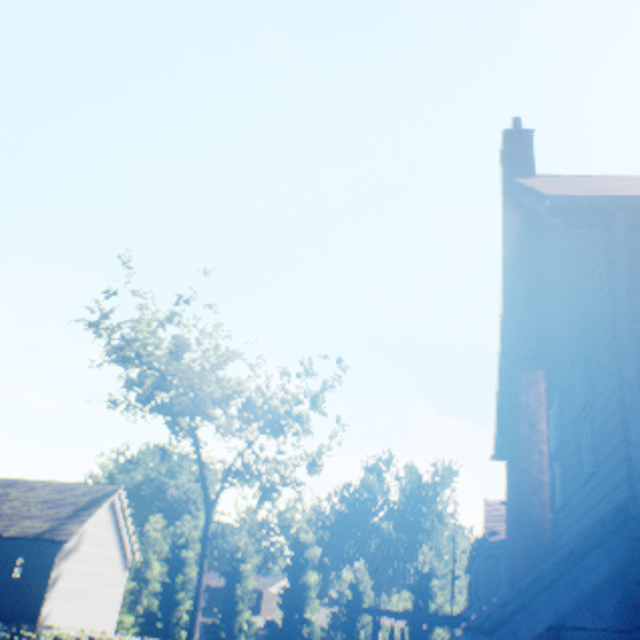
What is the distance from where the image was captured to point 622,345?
5866 millimetres

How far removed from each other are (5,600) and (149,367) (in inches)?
641

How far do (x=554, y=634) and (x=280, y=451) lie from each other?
37101mm

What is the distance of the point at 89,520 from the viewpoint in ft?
146

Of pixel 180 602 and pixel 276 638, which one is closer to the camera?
pixel 276 638

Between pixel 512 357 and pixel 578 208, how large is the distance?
5.01 meters

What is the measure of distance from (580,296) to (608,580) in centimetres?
343

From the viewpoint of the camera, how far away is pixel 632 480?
18.0 ft

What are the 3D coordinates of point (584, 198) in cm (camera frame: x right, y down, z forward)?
(267, -123, 622)

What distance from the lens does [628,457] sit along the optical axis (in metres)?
5.56

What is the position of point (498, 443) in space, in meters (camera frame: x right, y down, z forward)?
(4.39, 2.99, 15.52)

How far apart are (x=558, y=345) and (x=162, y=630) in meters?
57.9

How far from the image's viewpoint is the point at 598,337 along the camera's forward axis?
21.7 feet

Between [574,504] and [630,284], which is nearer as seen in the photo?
[630,284]

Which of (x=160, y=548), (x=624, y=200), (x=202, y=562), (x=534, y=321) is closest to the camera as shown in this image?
(x=624, y=200)

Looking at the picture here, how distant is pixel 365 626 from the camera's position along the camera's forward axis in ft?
180

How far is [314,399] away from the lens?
153 feet

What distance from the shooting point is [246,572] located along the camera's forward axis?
58.4m

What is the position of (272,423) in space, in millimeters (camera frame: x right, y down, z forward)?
(-3014, 6974, 44521)

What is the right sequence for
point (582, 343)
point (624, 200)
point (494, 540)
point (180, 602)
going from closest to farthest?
point (624, 200) → point (582, 343) → point (494, 540) → point (180, 602)

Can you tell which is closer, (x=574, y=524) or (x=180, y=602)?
(x=574, y=524)

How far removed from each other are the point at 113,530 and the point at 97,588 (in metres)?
3.90

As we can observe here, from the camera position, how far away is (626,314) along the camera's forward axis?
5.97 metres
